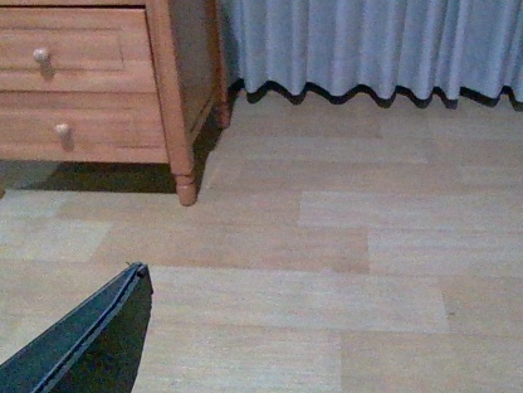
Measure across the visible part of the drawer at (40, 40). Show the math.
Real size ≈ 13.4 cm
Edge pixels: (40, 9), (40, 90)
Apparent size = 90 - 9 = 81 px
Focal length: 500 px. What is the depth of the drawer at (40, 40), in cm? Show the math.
Depth = focal length × real size / apparent size = 500 × 13.4 / 81 = 82.7 cm
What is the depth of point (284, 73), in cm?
131.5
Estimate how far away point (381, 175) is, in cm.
114.3
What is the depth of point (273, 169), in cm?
116.0
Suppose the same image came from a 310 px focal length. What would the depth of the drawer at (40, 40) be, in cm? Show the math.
Depth = focal length × real size / apparent size = 310 × 13.4 / 81 = 51.3 cm
